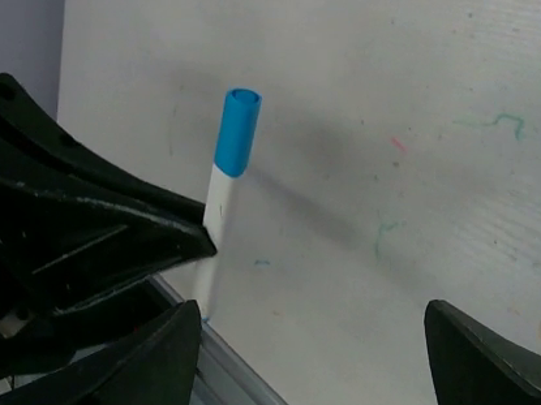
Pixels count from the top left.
> How far does the capped pen at x=236, y=130 lie from the point of view of this shot?
approx. 176 mm
> Find the distance between point x=91, y=233 and the camera.
approx. 216 mm
> What distance is there between the capped pen at x=236, y=130 and point x=177, y=83?
approx. 270 mm
> I'd like the distance from the camera to point x=81, y=388.
approx. 84 mm
> What's the range from the camera to point x=364, y=27?
approx. 280 mm
> How far away from the viewer does point x=391, y=242 sit?
approx. 274 mm
> Judge whether point x=177, y=83 lies more than 900 mm away from the camera.
no
